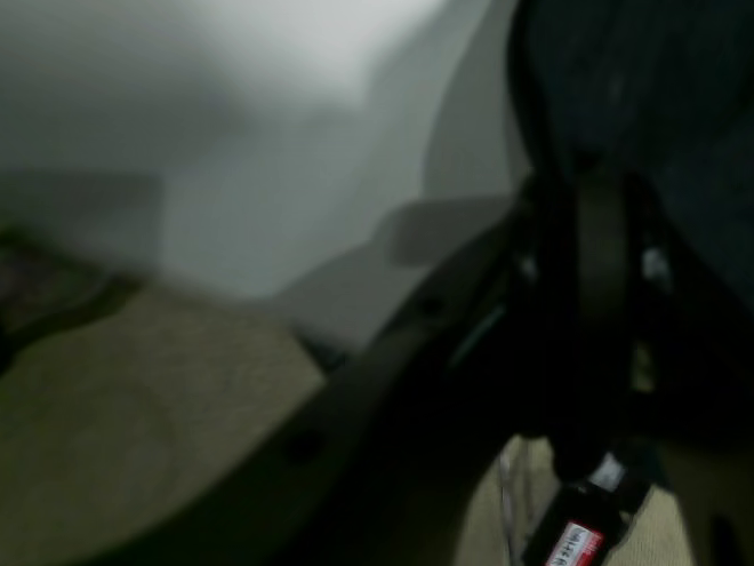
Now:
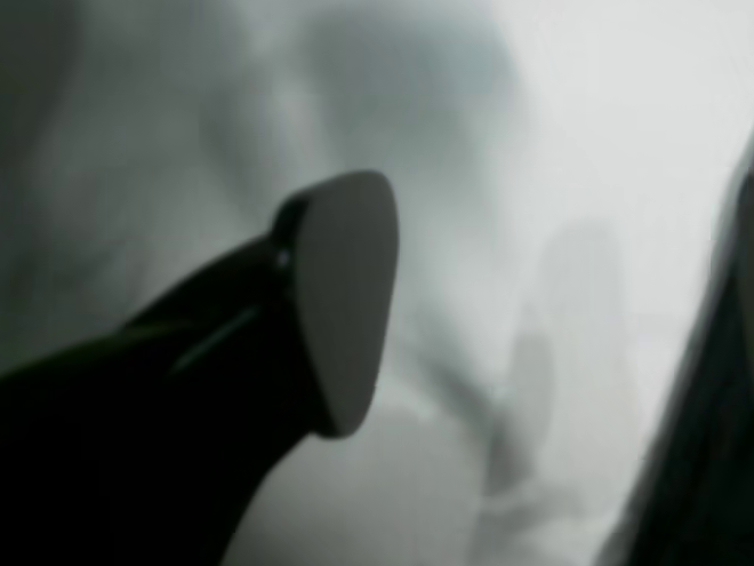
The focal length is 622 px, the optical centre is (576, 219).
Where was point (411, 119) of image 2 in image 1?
out of view
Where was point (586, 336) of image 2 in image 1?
out of view
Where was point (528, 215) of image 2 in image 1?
out of view
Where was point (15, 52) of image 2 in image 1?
out of view
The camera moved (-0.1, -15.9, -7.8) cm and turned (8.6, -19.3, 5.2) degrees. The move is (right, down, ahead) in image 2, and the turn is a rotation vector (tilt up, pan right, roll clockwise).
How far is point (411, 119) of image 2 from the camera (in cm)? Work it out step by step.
Match in image 1: out of view, so can't triangulate
Depth: about 20.1 cm
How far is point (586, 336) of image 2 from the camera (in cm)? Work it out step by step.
Match in image 1: out of view, so can't triangulate
Depth: about 19.9 cm
